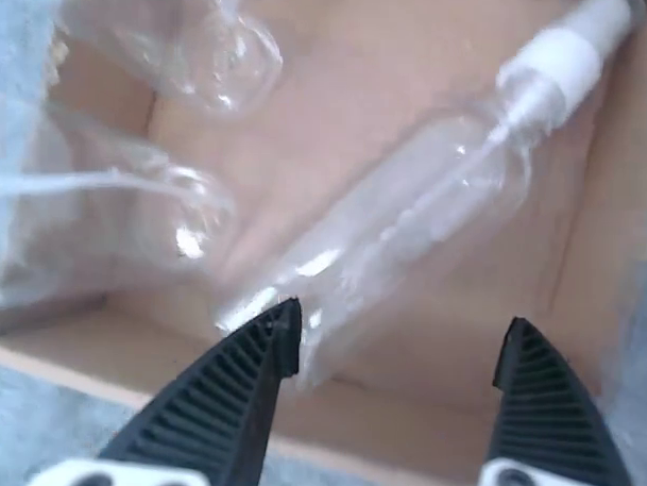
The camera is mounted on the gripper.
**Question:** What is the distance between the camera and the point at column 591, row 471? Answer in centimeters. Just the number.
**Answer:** 7.7

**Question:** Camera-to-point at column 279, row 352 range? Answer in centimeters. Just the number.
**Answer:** 12.0

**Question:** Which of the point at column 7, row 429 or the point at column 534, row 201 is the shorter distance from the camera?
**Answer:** point at column 534, row 201

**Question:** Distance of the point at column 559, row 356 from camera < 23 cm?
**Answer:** yes

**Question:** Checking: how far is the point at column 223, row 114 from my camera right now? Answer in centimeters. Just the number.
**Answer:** 17.9

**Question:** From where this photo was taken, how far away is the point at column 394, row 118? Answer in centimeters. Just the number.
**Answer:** 16.7

